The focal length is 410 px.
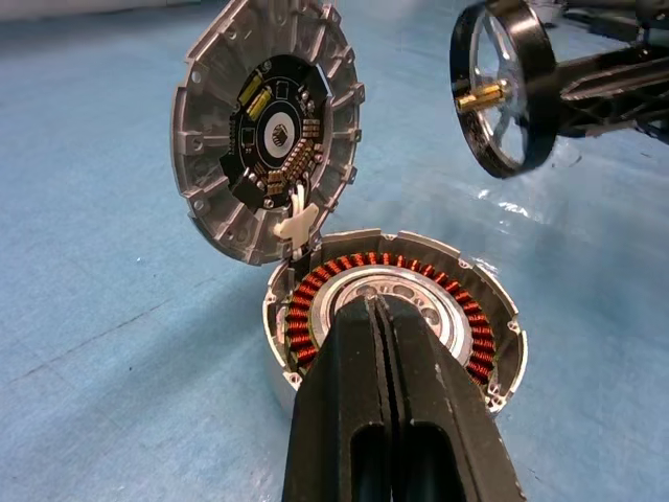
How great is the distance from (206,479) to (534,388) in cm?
12.9

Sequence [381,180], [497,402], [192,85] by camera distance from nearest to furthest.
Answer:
1. [192,85]
2. [497,402]
3. [381,180]

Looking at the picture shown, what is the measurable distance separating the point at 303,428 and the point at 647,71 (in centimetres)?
18.4

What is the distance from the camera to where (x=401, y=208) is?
251mm

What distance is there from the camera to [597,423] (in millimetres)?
160

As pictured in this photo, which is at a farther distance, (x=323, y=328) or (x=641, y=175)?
(x=641, y=175)

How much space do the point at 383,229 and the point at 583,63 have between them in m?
0.120

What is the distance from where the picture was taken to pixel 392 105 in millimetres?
363

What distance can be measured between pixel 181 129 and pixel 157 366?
9.4 centimetres

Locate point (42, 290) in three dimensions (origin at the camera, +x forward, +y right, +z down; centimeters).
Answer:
(17.6, -12.6, 1.5)

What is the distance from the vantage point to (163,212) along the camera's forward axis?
0.222 m

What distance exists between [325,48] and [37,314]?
15.5cm

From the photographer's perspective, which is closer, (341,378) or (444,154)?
(341,378)

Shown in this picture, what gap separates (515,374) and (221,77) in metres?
0.127

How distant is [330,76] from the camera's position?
151 mm

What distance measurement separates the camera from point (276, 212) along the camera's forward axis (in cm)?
15.1

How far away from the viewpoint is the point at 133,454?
0.435ft

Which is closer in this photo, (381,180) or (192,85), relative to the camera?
(192,85)

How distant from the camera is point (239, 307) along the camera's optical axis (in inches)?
7.14

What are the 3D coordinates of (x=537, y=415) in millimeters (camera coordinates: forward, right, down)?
(159, 79, 62)

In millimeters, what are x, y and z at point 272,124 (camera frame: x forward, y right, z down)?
(141, -21, -45)

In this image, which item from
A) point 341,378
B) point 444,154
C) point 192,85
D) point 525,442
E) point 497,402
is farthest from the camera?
point 444,154

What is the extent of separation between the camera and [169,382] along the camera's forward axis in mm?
152
